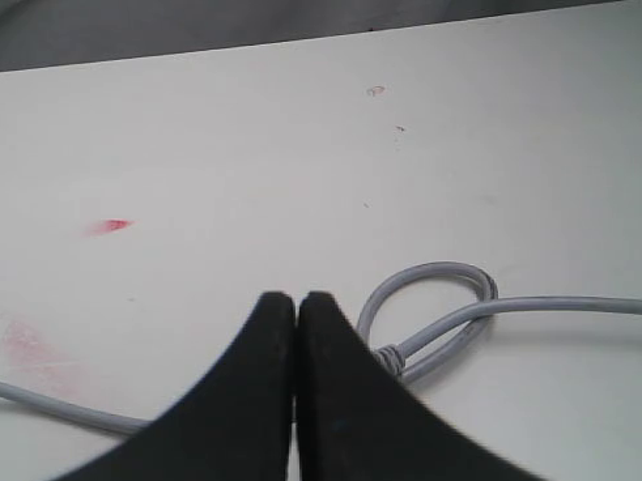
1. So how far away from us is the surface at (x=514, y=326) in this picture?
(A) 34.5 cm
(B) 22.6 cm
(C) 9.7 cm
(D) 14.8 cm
A
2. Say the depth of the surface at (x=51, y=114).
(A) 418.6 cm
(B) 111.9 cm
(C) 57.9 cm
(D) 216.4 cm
C
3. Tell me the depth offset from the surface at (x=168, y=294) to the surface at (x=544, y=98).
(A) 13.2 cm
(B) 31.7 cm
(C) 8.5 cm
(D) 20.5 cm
A
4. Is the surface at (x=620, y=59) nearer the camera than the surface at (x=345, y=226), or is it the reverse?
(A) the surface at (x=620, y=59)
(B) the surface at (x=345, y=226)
B
